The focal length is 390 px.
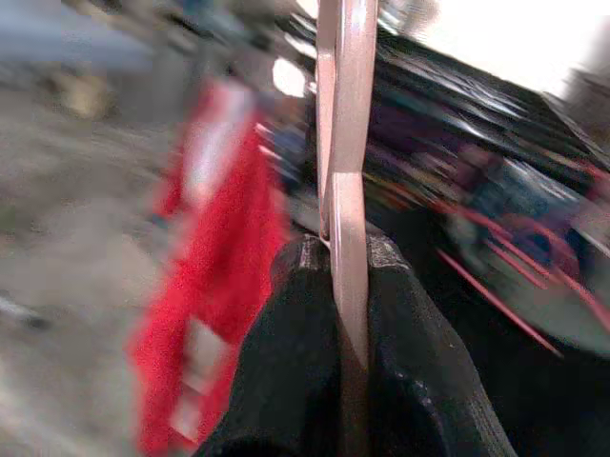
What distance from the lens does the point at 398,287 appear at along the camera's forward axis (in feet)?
0.225

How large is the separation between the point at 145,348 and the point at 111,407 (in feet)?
1.334

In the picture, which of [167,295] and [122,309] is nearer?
[167,295]

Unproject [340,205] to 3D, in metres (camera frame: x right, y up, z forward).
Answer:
(0.007, 0.004, 0.072)

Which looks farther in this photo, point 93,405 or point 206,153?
point 93,405

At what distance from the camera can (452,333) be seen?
0.207ft

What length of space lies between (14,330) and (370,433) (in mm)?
1009

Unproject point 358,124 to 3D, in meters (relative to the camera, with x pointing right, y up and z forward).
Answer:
(0.010, 0.019, 0.074)

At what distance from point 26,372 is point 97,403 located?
0.518 feet

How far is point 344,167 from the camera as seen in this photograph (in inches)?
2.92

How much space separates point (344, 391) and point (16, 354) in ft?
3.228

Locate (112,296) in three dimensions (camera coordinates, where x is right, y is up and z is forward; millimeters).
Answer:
(-484, -183, 967)

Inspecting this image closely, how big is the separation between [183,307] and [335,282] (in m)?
0.441

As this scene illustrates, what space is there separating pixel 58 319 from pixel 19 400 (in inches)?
6.84

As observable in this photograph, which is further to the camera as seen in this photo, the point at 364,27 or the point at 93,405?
the point at 93,405

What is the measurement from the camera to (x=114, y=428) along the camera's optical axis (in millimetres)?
767

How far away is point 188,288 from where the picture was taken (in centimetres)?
46.3

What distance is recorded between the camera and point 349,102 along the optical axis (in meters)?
0.073

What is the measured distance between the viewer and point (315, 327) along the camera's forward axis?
2.42 inches

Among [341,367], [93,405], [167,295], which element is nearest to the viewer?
[341,367]

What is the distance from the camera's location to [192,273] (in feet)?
1.488

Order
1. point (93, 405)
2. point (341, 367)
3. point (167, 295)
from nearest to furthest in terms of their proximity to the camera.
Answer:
point (341, 367), point (167, 295), point (93, 405)

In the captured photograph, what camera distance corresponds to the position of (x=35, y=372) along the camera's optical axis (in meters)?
0.790
